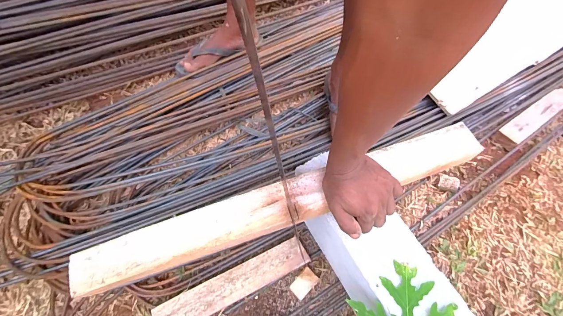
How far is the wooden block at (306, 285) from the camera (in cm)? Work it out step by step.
Edges: (314, 273), (293, 294)
True size ≈ 6.1 cm
Size in pixels = √((314 − 293)² + (294 − 273)²) = 30 px
Focal length ≈ 280 px
Depth = focal length × true size / size in pixels = 280 × 6.1 / 30 = 56.9 cm
